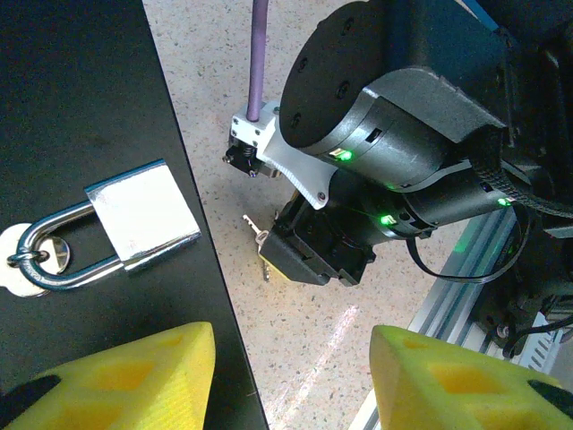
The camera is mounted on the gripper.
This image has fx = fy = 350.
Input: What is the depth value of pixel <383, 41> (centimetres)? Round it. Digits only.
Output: 11
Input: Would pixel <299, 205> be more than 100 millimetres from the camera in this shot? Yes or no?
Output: Yes.
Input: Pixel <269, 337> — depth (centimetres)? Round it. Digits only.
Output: 30
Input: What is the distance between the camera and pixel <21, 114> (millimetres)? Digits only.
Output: 117
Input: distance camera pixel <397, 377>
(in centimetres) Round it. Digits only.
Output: 7
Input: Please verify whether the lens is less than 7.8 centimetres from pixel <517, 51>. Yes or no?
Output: No.
